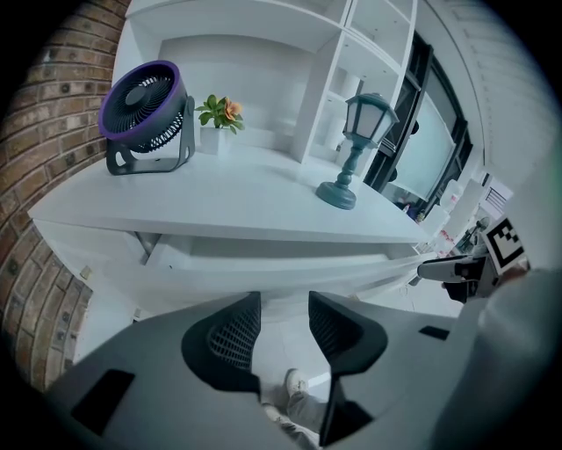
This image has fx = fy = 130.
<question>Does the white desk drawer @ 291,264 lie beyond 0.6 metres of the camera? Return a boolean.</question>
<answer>False</answer>
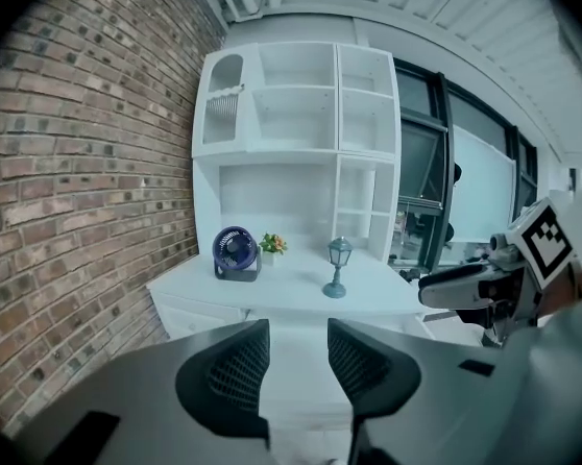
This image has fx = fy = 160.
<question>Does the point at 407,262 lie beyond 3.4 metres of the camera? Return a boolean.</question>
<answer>False</answer>
